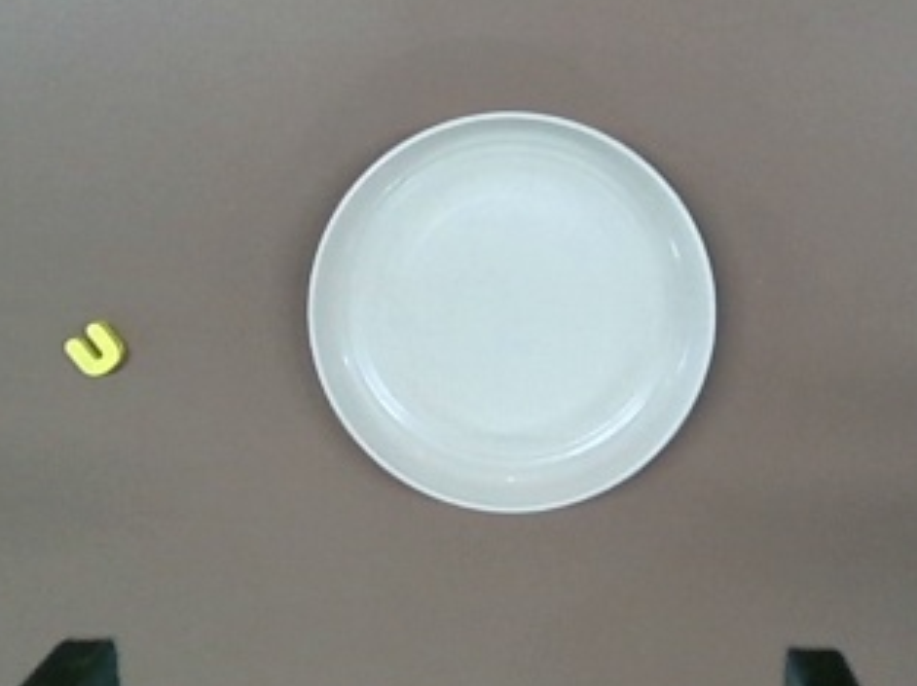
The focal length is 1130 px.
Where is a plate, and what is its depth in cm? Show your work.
Pixel: (512, 293)
Endpoints: (311, 312), (714, 312)
Size in pixels = 714 - 311 = 403 px
Real size: about 19.7 cm
Distance = focal length * real size / size in pixels = 1130 * 19.7 / 403 = 55.2 cm
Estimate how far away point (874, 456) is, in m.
0.582
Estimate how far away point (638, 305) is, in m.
0.567
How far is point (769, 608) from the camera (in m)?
0.595
